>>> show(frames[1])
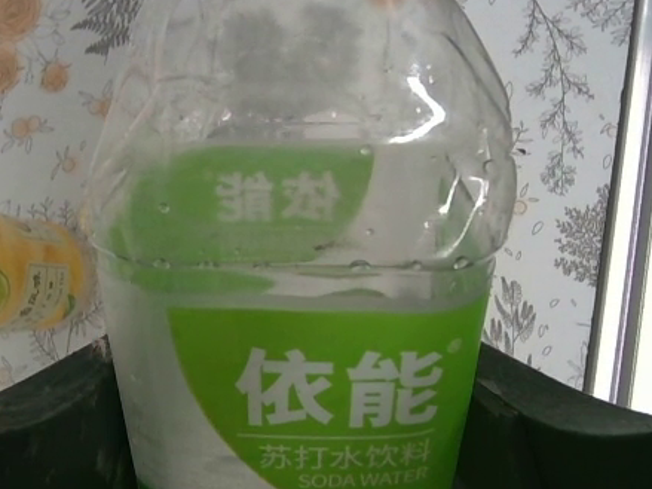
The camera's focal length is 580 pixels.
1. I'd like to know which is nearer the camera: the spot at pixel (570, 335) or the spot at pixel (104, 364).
the spot at pixel (104, 364)
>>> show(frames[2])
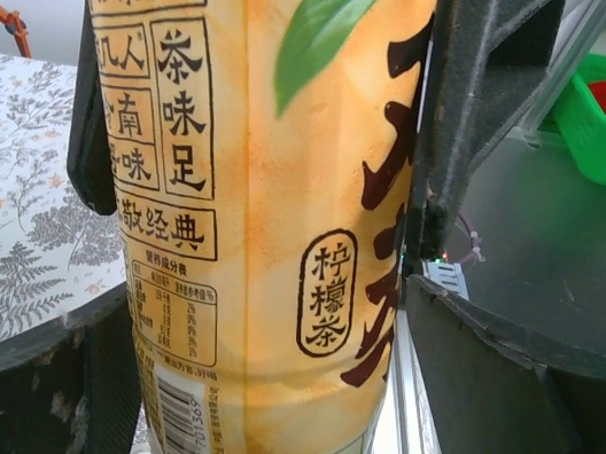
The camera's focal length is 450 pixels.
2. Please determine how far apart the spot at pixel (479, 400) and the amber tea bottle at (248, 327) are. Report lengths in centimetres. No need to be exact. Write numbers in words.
five centimetres
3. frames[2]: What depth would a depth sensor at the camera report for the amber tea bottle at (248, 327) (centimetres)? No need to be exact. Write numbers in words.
seven centimetres
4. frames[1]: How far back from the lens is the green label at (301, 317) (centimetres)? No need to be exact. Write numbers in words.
seven centimetres
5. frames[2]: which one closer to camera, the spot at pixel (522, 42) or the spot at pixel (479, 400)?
the spot at pixel (479, 400)
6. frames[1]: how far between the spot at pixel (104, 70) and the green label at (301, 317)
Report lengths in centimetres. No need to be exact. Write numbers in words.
thirty-three centimetres
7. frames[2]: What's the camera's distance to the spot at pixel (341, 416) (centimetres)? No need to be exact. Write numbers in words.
nine centimetres
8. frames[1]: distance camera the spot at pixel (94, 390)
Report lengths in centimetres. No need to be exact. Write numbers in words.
eight centimetres
